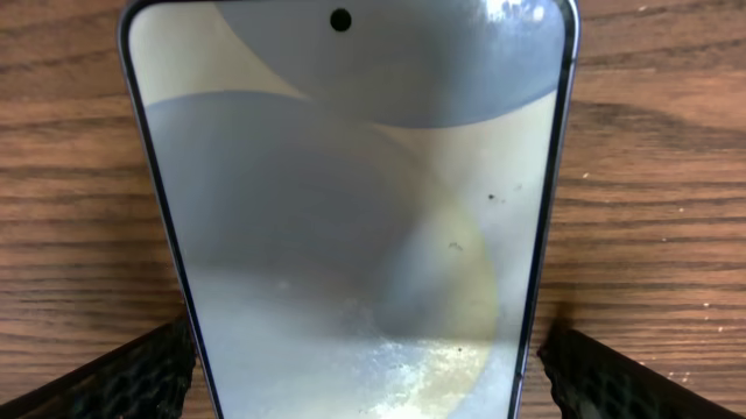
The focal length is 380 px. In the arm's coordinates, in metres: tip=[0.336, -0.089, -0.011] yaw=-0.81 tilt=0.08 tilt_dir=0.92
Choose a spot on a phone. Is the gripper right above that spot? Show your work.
Phone: pixel (351, 120)
Where the gripper would land: (370, 344)
Offset right in the image ≈ -0.004 m
Offset up in the image ≈ 0.056 m
Image right, in the arm's axes = (cos(yaw), sin(yaw)) = (cos(-0.81), sin(-0.81)) = (0.689, -0.724)
Image up, in the arm's axes = (-sin(yaw), cos(yaw)) = (0.724, 0.689)
Move = offset right × image right + offset up × image up = -0.004 × (0.689, -0.724) + 0.056 × (0.724, 0.689) = (0.038, 0.041) m
New position = tip + move = (0.336, -0.089) + (0.038, 0.041) = (0.374, -0.048) m
Length of the move = √(0.038² + 0.041²) = 0.056 m
Lined up (within 0.02 m)? 0.056 ≥ 0.02, so no
